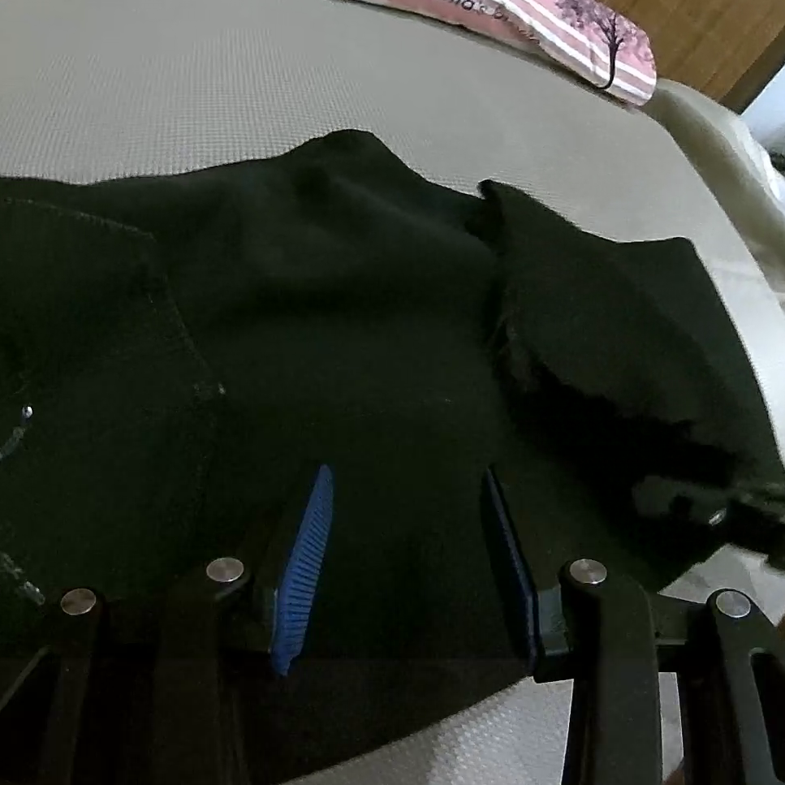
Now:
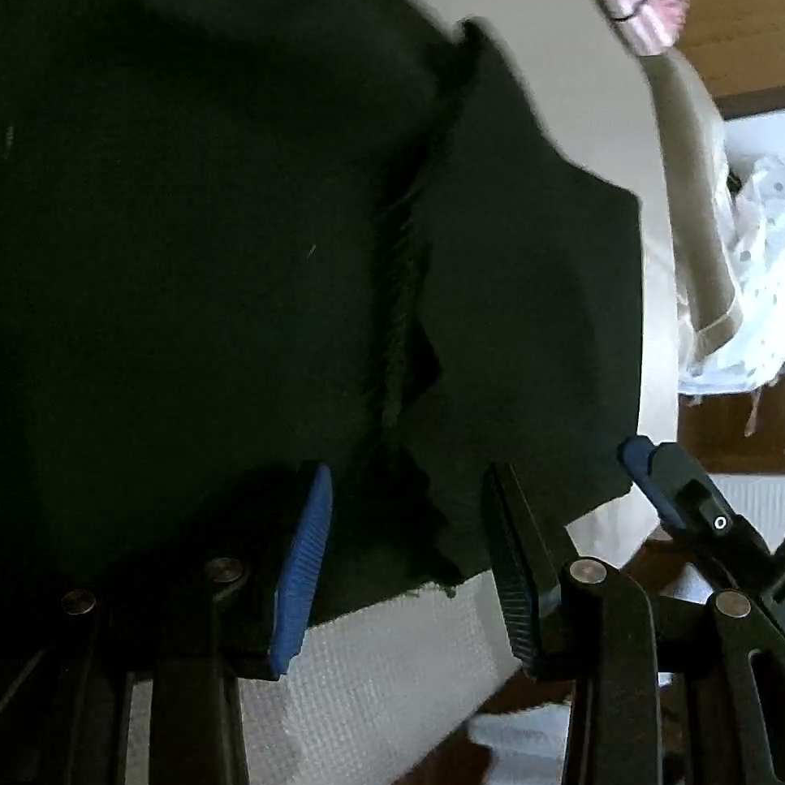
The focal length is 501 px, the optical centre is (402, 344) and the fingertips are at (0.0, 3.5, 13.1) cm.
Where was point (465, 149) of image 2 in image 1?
[525, 275]
